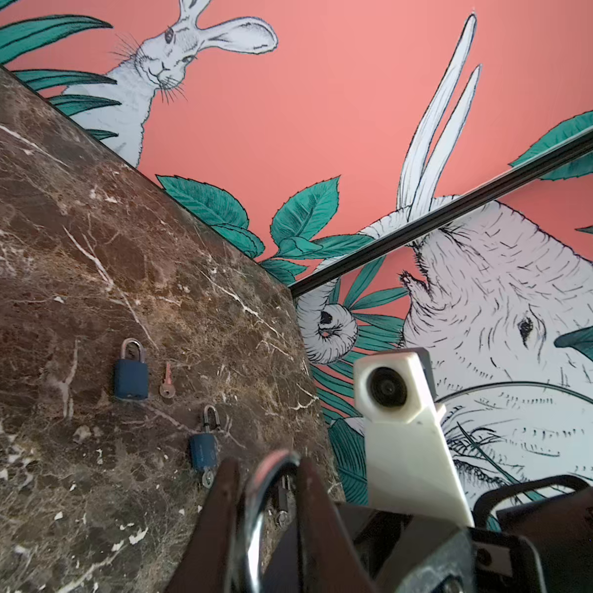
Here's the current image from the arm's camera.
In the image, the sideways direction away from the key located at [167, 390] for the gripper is right.
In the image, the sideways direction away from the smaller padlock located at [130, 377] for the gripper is right.
